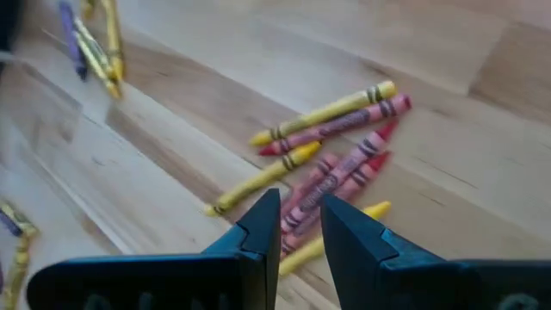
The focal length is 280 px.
If the arm must approach the yellow crayon at column 297, row 158 from the side without crossing over the purple crayon at column 67, row 17 in the image, should it come from the left or right?
right

To move the yellow crayon at column 297, row 158 onto the spot of the purple crayon at column 67, row 17 by the shortest path, which way does it go in the image, right or left?
left

Using screen coordinates where y increases downward, is the dy needed to move a cursor from the yellow crayon at column 297, row 158 to the purple crayon at column 67, row 17 negative or positive?
negative

If the arm drove the camera straight at either of the purple crayon at column 67, row 17 or the yellow crayon at column 297, row 158 at the same speed, which would leave less time to stop before impact?
the yellow crayon

Counting pixel columns from the left edge, does the reddish-pink crayon at column 391, row 108 come after the middle column?
yes

Were the photo printed and hung upside down on a wall, which of the yellow crayon at column 297, row 158 or the reddish-pink crayon at column 391, row 108 would be seen nearer the ceiling?
the yellow crayon

